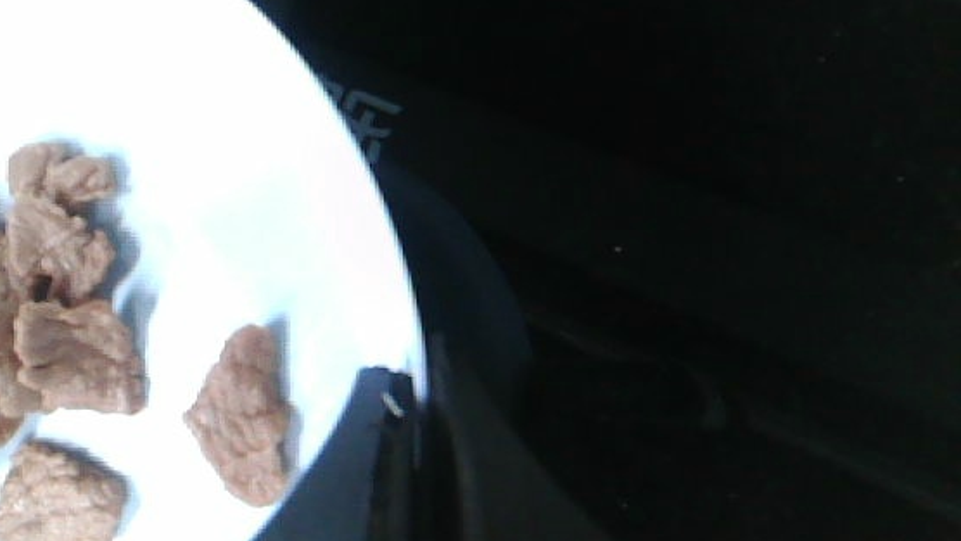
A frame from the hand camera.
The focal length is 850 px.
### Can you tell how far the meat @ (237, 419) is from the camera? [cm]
13.5 cm

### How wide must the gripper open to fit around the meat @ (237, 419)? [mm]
16 mm

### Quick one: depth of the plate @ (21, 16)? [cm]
14.3 cm

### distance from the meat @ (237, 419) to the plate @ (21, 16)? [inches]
3.0 in

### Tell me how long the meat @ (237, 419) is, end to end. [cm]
2.5 cm

